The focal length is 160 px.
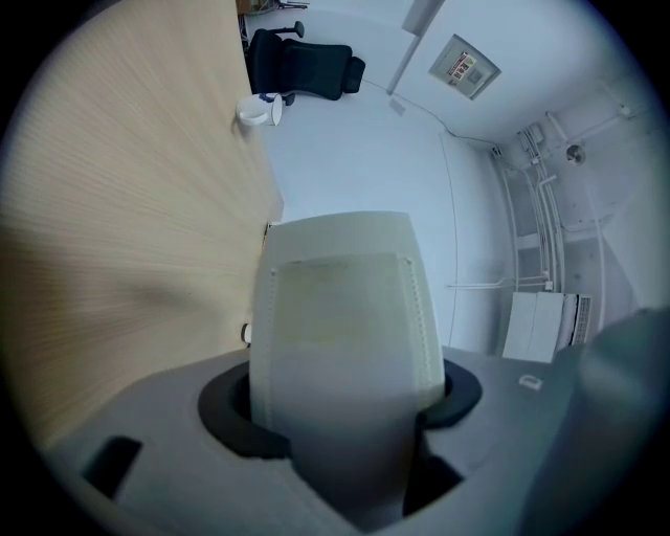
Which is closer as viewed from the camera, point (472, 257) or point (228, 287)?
point (228, 287)

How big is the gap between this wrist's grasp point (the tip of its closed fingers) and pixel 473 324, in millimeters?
1758

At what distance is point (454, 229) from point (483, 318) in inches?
37.67

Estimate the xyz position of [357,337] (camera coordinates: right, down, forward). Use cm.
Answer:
(0.8, 3.0, 6.3)

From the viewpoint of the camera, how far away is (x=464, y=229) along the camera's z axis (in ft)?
4.072

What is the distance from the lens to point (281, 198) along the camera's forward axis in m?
0.857

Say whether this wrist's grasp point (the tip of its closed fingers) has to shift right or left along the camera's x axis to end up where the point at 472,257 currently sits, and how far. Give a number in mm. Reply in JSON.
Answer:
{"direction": "right", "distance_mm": 1257}

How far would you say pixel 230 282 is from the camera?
40.1 centimetres

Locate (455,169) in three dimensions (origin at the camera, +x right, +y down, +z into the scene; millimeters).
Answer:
(1243, -1033, 1301)

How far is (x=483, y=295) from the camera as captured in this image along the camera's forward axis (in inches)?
48.80

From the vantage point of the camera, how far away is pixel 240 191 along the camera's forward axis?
383mm

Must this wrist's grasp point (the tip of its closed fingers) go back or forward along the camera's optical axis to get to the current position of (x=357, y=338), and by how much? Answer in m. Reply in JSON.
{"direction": "back", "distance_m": 0.047}

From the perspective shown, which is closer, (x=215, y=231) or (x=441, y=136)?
(x=215, y=231)

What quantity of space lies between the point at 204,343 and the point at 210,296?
108 mm

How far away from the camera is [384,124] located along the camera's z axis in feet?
3.902

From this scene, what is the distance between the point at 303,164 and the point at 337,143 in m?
0.354

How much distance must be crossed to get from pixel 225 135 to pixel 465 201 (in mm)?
1874

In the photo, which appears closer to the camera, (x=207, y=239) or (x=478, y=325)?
(x=207, y=239)

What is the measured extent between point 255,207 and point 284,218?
466 mm

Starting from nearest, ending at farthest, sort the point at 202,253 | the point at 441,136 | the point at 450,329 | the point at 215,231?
the point at 202,253 → the point at 215,231 → the point at 450,329 → the point at 441,136

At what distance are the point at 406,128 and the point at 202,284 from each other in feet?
6.523

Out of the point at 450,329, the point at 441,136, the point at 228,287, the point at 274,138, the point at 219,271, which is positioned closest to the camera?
the point at 219,271

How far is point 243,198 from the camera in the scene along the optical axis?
413 mm

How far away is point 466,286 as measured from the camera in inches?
45.53

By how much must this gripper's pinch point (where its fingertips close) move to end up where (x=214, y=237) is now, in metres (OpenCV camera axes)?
(-0.289, -0.118, 0.189)

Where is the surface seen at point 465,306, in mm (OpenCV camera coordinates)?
(1141, 366, 1186)

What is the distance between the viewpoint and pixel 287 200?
98.7 centimetres
